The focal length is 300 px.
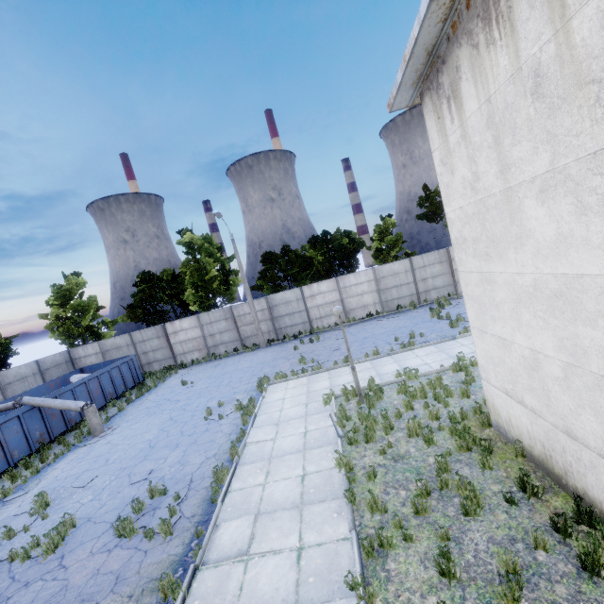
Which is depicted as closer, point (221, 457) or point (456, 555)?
point (456, 555)

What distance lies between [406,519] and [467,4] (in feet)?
28.1

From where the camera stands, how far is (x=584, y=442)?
14.8 feet

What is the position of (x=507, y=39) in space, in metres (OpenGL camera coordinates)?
(2.71, 3.47, -3.98)

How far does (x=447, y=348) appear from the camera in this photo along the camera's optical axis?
519 inches

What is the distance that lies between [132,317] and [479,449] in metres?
30.6

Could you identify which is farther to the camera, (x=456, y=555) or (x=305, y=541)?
(x=305, y=541)

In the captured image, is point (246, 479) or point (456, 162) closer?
point (456, 162)

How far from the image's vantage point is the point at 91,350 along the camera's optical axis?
82.5ft

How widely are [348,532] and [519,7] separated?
8327 millimetres

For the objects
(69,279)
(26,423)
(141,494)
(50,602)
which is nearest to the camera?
(50,602)

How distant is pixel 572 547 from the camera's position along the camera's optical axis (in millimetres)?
4410

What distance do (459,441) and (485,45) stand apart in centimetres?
735

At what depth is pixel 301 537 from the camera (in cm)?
580

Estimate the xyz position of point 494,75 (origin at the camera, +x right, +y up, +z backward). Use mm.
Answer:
(2783, 3273, -4355)

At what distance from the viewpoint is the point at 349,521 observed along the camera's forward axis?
571 cm

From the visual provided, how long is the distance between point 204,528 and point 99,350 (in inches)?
929

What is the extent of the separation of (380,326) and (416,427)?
1283 cm

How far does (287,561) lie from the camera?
540 cm

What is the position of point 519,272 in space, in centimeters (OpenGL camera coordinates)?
(356, 49, -495)

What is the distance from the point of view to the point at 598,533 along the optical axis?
4301 millimetres

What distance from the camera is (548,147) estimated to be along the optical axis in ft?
12.4

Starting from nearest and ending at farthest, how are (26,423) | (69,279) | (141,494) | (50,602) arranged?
(50,602), (141,494), (26,423), (69,279)
